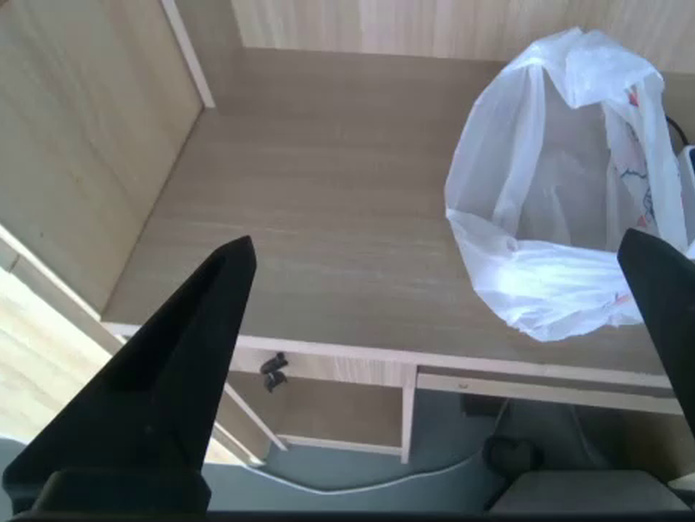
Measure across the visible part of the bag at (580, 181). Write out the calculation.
Real size ≈ 22.5 cm
Edge pixels: (444, 206), (678, 164)
Size in the image = √((678 − 444)² + (206 − 164)²) = 238 px
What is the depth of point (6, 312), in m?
0.424
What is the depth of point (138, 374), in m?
0.083
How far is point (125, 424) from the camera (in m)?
0.076
